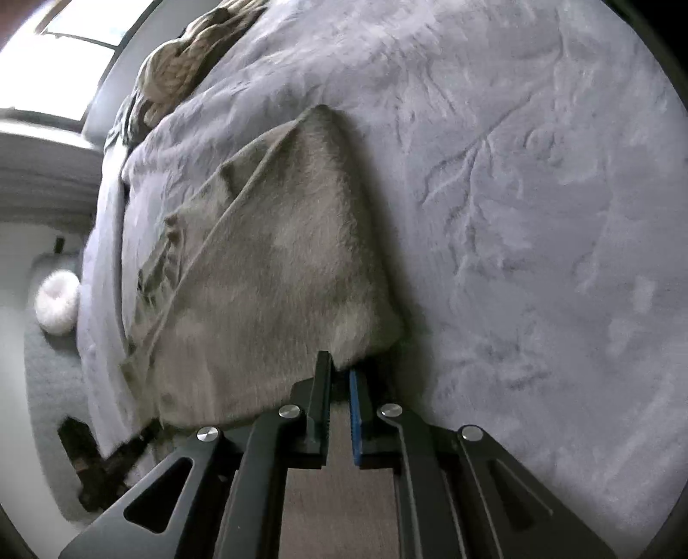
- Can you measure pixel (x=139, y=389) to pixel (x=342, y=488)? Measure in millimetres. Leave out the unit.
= 379
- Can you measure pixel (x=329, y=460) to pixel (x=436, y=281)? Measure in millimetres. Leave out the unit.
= 105
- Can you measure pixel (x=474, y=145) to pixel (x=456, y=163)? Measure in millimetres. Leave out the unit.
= 12
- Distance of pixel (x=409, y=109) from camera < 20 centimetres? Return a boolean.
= True
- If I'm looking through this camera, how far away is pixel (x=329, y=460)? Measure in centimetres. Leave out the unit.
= 11.9
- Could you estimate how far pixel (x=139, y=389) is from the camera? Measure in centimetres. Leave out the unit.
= 31.3
